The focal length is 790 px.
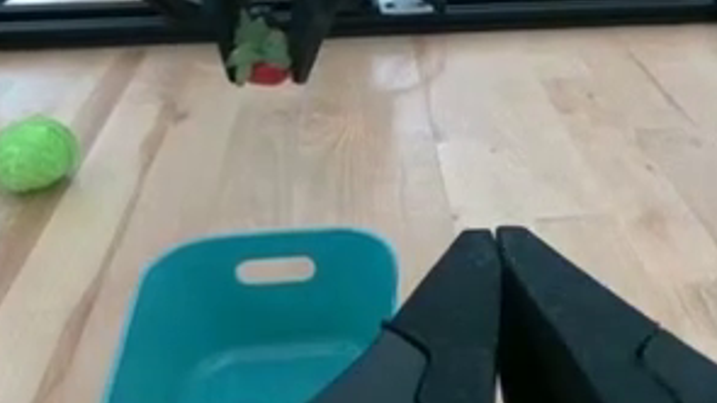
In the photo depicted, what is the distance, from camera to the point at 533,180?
0.496 meters

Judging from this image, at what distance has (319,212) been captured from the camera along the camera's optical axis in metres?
0.475

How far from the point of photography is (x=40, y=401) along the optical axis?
358 millimetres

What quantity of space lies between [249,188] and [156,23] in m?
0.287

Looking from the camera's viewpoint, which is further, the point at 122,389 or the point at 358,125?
the point at 358,125

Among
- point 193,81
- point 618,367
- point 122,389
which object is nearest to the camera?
point 618,367

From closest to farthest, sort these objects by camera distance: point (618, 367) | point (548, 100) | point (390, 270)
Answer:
point (618, 367) < point (390, 270) < point (548, 100)

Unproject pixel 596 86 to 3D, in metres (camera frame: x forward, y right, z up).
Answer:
(0.610, 0.190, 0.092)

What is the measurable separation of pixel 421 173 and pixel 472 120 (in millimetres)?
85

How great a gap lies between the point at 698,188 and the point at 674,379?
0.455 m

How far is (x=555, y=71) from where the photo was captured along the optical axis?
63.6 centimetres

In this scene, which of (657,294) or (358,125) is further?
(358,125)

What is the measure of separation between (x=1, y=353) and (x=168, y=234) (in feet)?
0.357

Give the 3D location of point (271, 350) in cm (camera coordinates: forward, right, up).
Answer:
(37.0, -3.9, -6.7)

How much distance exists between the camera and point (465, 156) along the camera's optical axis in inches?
20.65

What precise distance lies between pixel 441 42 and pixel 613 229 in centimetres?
31.1

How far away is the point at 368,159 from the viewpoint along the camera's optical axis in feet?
1.730

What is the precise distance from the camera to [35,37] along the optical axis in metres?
0.714

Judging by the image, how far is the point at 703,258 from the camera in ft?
1.374

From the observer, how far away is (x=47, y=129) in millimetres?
499

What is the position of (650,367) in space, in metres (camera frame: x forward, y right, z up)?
(0.066, 0.024, -0.014)

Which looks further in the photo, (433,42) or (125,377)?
(433,42)

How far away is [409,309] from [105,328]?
13.53 inches
